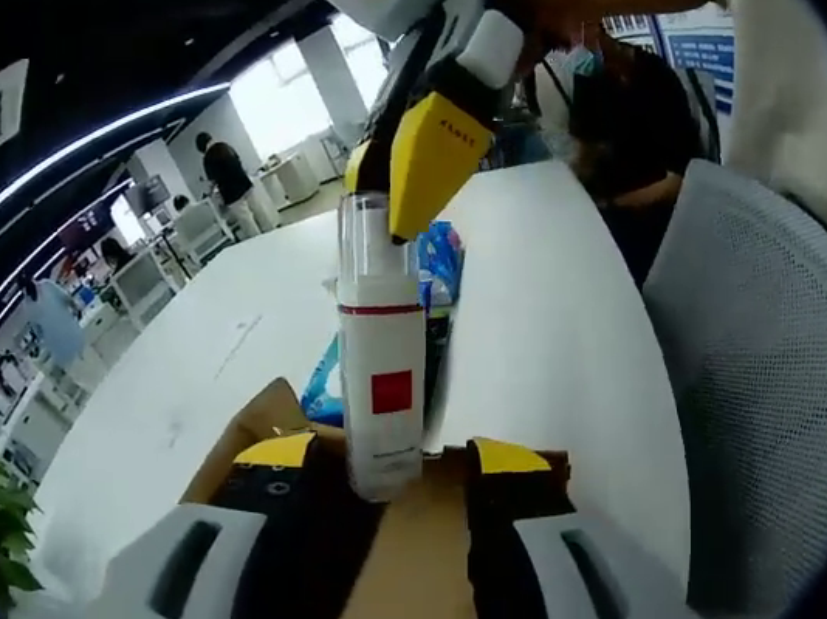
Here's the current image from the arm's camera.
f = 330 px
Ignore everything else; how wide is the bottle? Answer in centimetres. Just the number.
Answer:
3
